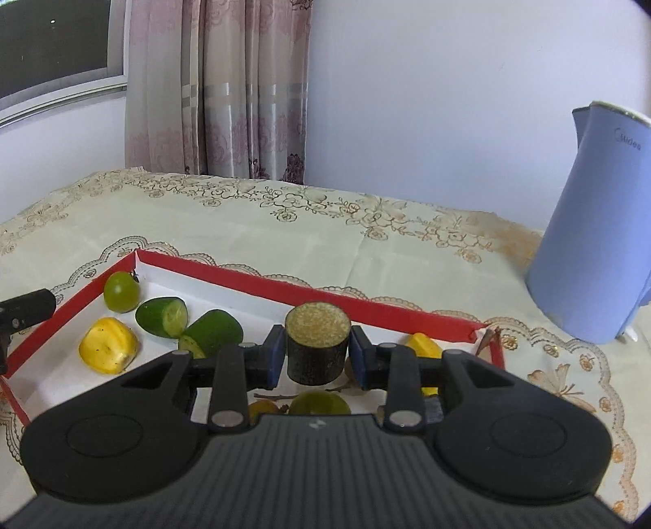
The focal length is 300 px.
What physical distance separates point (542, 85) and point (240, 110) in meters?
0.92

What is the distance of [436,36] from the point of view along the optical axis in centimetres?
72.5

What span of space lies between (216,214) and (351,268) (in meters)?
0.20

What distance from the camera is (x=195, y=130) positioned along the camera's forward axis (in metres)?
0.76

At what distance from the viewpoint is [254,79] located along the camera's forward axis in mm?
828

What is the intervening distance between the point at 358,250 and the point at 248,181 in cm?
26.6

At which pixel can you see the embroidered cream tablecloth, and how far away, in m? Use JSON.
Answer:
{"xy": [285, 228], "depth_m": 0.366}

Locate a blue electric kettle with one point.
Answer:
[598,228]

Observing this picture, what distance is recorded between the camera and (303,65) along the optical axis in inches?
39.28

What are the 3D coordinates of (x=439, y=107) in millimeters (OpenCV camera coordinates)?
(399, -486, 840)

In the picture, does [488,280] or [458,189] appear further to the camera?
[458,189]

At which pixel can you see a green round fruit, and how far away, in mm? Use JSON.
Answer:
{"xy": [120, 291], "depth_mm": 214}

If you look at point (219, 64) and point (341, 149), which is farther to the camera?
point (341, 149)

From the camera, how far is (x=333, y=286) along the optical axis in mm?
279

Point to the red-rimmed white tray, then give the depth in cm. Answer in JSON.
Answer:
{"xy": [244, 285], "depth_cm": 23.4}

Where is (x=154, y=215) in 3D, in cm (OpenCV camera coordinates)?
(-23.1, -6.0, 38.9)

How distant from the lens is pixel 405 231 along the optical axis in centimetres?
37.9

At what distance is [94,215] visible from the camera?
0.39 m

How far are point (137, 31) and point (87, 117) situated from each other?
0.31 m

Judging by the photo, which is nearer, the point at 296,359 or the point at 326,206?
the point at 296,359

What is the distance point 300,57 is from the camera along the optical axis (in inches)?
38.12
